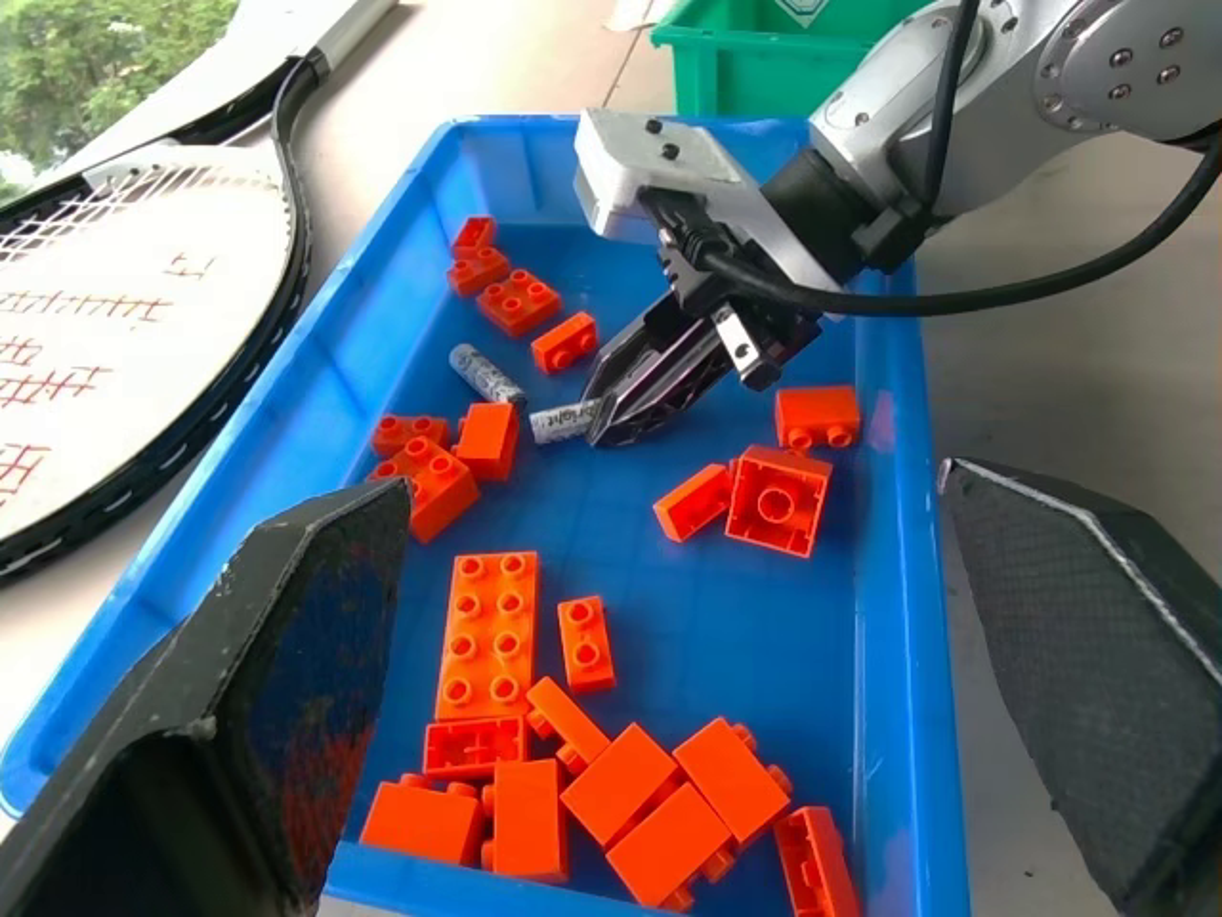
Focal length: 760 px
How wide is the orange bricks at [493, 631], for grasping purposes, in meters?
0.031
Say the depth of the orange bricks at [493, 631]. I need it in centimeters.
24.9
